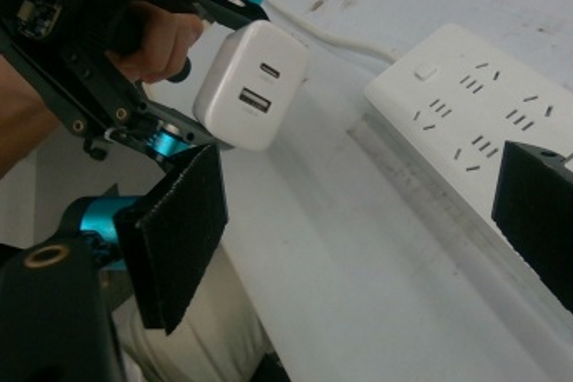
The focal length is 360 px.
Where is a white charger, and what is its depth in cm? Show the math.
Pixel: (252, 84)
Opposite edges: (223, 140), (279, 28)
Apparent span = √((279 − 223)² + (140 − 28)²) = 125 px
True span ≈ 4.9 cm
Distance from the camera = focal length × true span / apparent span = 360 × 4.9 / 125 = 14.1 cm
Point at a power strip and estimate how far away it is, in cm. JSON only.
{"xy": [462, 100], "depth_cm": 23.3}
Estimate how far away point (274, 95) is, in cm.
14.6
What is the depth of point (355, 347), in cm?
22.0
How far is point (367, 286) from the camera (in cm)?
23.5
